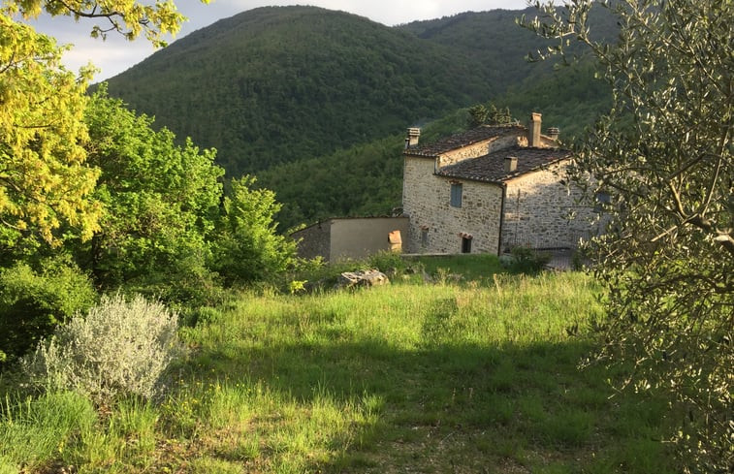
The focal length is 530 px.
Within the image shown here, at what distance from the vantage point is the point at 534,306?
11258 mm

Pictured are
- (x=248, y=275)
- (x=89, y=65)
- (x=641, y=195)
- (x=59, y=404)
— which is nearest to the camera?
(x=641, y=195)

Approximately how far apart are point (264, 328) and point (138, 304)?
9.29 feet

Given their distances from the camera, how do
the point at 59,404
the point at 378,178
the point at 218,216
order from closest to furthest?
the point at 59,404, the point at 218,216, the point at 378,178

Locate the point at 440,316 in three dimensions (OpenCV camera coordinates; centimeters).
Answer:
(152, 164, 1098)

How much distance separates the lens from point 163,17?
8289 millimetres

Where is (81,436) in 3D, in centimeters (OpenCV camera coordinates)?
(-303, 213, 566)

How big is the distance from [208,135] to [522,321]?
6047 centimetres

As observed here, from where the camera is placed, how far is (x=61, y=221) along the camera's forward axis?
16141mm

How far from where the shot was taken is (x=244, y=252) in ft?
56.5

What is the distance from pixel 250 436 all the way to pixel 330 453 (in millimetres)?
963

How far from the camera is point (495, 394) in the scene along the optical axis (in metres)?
7.45

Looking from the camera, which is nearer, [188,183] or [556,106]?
[188,183]

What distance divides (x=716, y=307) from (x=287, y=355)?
6313mm

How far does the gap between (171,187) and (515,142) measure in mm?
19205

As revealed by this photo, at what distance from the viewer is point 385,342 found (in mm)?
9422

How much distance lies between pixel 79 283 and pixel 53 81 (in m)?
6.47

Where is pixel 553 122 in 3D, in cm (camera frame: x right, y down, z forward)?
(1628, -1001, 4653)

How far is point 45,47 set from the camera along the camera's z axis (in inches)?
328

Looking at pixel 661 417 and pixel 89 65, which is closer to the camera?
pixel 661 417

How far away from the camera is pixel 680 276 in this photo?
4.19 metres

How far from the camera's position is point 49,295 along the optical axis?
1272cm

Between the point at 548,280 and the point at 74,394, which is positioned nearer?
the point at 74,394
